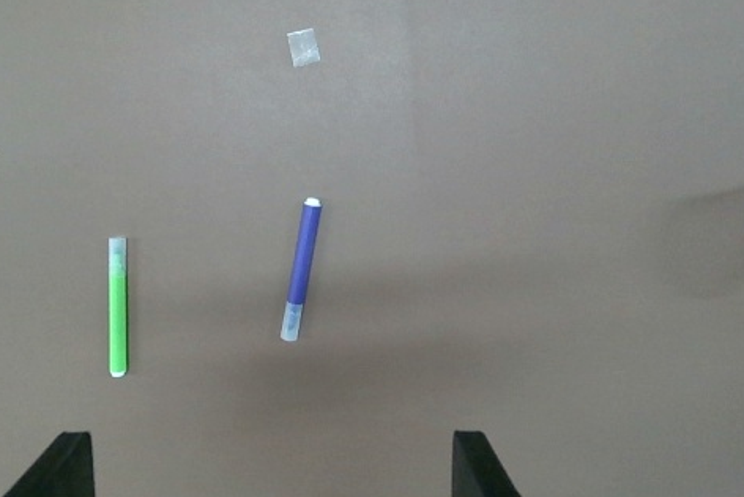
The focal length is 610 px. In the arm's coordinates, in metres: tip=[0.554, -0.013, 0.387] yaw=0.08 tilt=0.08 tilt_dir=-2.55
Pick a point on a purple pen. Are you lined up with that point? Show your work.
Purple pen: at (312, 207)
Spot straight below the gripper: (332, 228)
Offset right in the picture: about -0.017 m
Offset up in the picture: about 0.019 m
Picture right, in the arm's axes = (cos(yaw), sin(yaw)) = (cos(0.08), sin(0.08)) = (0.997, 0.080)
Picture up, in the arm's axes = (-sin(yaw), cos(yaw)) = (-0.080, 0.997)
Move = offset right * picture right + offset up * picture up = -0.017 * (0.997, 0.080) + 0.019 * (-0.080, 0.997) = (-0.018, 0.018) m
New position = tip + move = (0.554, -0.013) + (-0.018, 0.018) = (0.536, 0.005) m
Length of the move = sqrt((-0.018)^2 + 0.018^2) = 0.025 m
Lined up (within 0.02 m)? 0.025 >= 0.02, so no
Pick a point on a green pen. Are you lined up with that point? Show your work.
Green pen: at (115, 243)
Spot straight below the gripper: (332, 228)
Offset right in the picture: about -0.201 m
Offset up in the picture: about -0.013 m
Picture right, in the arm's axes = (cos(yaw), sin(yaw)) = (cos(0.08), sin(0.08)) = (0.997, 0.080)
Picture up, in the arm's axes = (-sin(yaw), cos(yaw)) = (-0.080, 0.997)
Move = offset right * picture right + offset up * picture up = -0.201 * (0.997, 0.080) + (-0.013) * (-0.080, 0.997) = (-0.199, -0.029) m
New position = tip + move = (0.554, -0.013) + (-0.199, -0.029) = (0.355, -0.042) m
Length of the move = sqrt((-0.199)^2 + (-0.029)^2) = 0.201 m
Lined up (within 0.02 m)? 0.201 >= 0.02, so no
